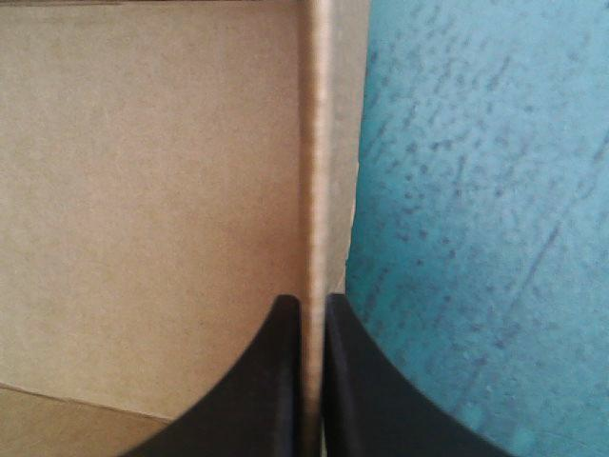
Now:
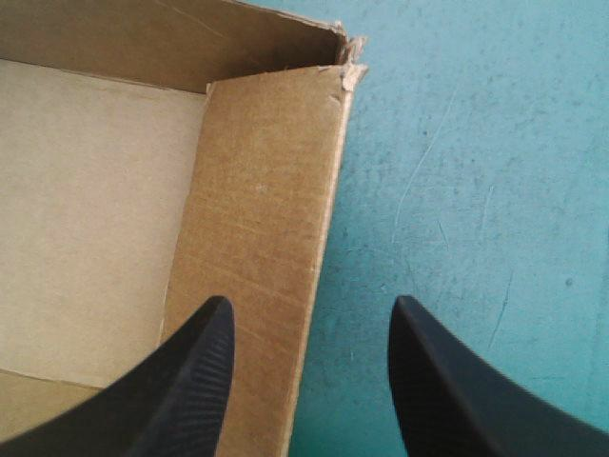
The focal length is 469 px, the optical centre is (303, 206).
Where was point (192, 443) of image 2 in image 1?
on the gripper
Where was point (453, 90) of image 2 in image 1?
out of view
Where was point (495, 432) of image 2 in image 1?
on the gripper
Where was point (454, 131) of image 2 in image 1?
out of view
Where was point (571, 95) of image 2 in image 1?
out of view
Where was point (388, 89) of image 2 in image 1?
out of view
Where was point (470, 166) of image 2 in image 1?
out of view
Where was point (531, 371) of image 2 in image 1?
out of view
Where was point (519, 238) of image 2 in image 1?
out of view
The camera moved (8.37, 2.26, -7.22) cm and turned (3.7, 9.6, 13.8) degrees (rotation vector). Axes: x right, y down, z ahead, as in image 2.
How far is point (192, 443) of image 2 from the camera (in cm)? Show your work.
Match in image 1: it moves with the camera, so can't triangulate
Depth by eye: about 8.5 cm
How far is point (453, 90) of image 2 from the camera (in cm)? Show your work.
Match in image 1: out of view, so can't triangulate
Depth by eye: about 27.1 cm
